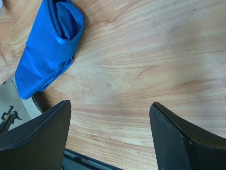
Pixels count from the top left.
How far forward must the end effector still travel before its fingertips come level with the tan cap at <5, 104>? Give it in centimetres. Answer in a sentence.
The approach depth from the fingertips to the tan cap at <5, 104> is about 17.9 cm.
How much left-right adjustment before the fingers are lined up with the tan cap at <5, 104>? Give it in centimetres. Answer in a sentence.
In the left-right direction, the tan cap at <5, 104> is displaced from the claw by 26.0 cm to the left.
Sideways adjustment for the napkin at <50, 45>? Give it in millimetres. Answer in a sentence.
With respect to the gripper tips, the lateral displacement of the napkin at <50, 45> is 80 mm to the left.
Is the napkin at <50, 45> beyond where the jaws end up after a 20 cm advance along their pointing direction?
no
